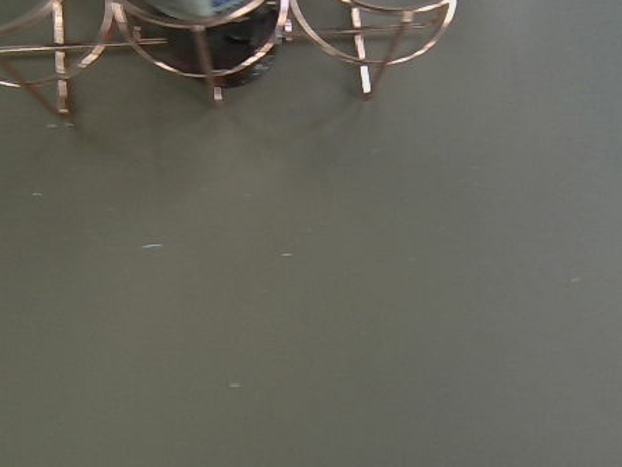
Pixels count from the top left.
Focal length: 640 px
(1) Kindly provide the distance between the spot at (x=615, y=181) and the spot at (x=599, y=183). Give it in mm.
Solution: The distance is about 10mm.
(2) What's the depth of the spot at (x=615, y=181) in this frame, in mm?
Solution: Depth: 406mm.
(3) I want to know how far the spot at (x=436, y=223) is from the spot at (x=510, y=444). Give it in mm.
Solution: They're about 137mm apart.
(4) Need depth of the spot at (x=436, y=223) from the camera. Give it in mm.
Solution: 399mm or so.
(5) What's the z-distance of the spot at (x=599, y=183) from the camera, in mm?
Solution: Looks like 406mm.
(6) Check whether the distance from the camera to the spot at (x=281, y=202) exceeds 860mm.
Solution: nope
